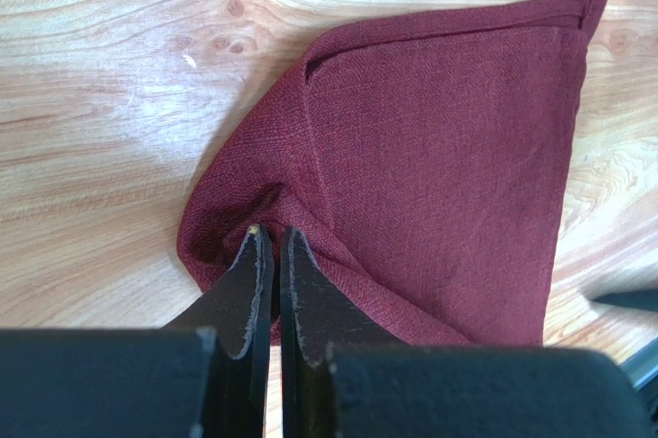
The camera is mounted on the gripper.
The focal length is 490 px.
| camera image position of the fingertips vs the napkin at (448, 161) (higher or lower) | lower |
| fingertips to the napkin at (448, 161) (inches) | 4 |
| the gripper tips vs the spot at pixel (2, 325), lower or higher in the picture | higher |
